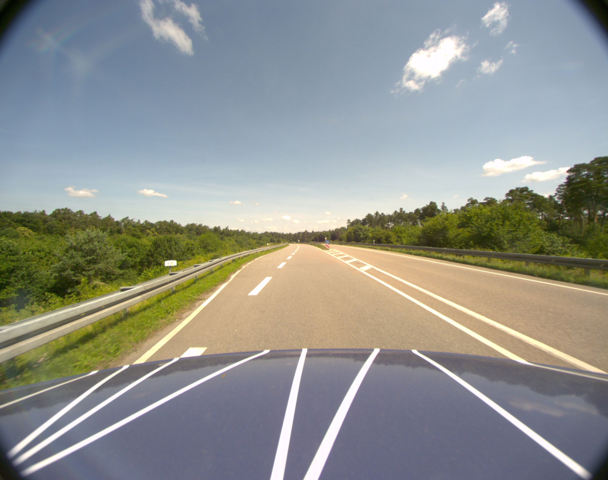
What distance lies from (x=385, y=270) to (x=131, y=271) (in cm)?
4217

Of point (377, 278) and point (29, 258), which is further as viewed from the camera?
point (29, 258)

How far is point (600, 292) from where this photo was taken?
5858 mm

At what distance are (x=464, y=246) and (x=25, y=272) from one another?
42.1 metres

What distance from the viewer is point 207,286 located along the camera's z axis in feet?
25.2

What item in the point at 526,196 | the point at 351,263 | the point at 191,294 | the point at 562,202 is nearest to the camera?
the point at 191,294

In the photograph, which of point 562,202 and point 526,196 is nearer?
point 562,202

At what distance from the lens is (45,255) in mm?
26872

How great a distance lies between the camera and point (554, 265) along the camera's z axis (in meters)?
7.43

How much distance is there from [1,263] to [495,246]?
3954 cm

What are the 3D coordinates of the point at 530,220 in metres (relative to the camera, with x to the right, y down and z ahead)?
(19.00, -1.83, 18.00)

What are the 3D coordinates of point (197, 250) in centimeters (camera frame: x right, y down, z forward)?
(-2544, 203, 5052)

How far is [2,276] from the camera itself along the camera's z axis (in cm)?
1735

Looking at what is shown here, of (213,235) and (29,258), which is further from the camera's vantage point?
(213,235)

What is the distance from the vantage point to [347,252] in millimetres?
26270

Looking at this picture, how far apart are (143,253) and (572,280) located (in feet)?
161

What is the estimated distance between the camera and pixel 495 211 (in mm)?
19602

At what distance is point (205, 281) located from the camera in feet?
28.7

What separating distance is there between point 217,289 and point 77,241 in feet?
103

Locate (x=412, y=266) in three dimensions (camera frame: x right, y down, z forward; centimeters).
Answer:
(611, 138, 1222)

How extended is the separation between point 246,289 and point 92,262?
2602 centimetres

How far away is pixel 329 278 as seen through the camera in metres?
9.42

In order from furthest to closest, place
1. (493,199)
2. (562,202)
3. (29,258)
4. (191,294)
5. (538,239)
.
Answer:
(493,199) → (562,202) → (29,258) → (538,239) → (191,294)
